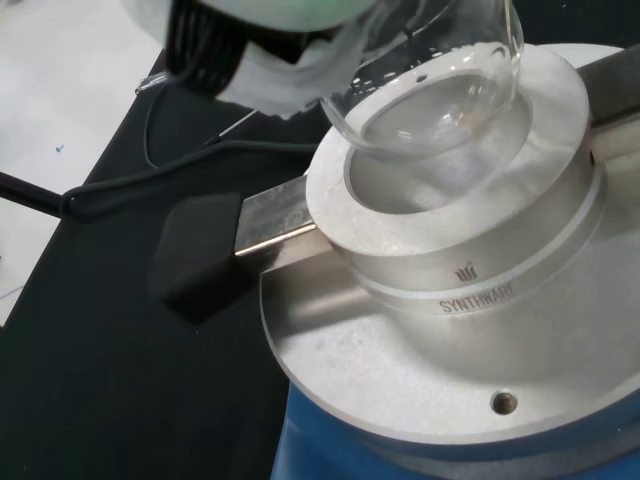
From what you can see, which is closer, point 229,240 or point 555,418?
point 555,418

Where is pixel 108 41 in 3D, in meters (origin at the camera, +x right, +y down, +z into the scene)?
(-1.096, -1.022, 3.152)

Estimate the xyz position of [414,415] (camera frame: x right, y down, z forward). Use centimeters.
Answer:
(2.2, 4.2, 14.7)

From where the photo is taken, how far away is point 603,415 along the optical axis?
130 millimetres

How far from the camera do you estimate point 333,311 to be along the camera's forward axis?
0.181 m

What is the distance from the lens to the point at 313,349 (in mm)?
176

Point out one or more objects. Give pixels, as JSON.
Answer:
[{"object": "glass bulb", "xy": [439, 91]}]

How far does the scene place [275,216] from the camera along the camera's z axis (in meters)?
0.185

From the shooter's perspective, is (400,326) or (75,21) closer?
(400,326)

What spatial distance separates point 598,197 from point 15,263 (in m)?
2.428

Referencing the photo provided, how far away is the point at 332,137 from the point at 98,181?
0.395 metres

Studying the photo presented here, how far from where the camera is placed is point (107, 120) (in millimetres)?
2567

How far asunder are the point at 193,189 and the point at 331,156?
280mm

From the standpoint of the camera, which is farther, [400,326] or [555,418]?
[400,326]

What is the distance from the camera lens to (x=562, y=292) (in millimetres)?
148

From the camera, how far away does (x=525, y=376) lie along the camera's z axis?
0.141m

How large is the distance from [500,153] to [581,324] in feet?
0.154

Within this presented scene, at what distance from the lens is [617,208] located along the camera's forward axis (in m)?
0.155
